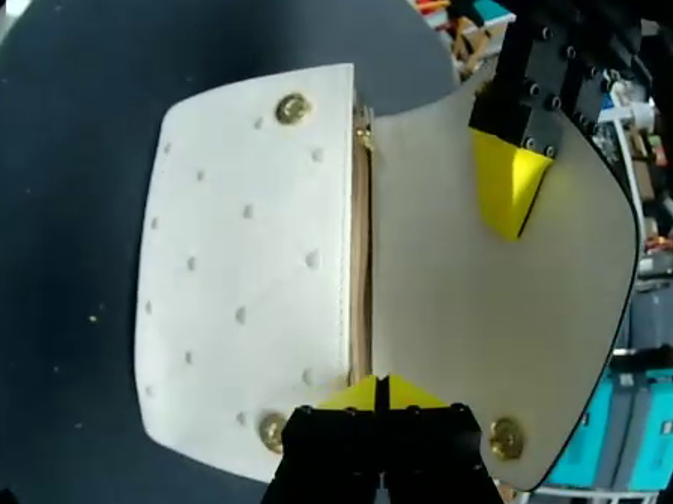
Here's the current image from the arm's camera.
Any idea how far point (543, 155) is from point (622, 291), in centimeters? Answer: I'd say 5.2 centimeters.
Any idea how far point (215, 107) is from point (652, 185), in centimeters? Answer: I'd say 281.9 centimeters.
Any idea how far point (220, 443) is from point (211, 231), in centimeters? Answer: I'd say 10.4 centimeters.
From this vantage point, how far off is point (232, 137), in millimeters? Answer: About 158 millimeters from the camera.
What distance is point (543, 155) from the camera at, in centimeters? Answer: Roughly 8.5 centimeters from the viewpoint.
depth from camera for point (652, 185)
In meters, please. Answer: Point (652, 185) sits about 1.483 meters away.
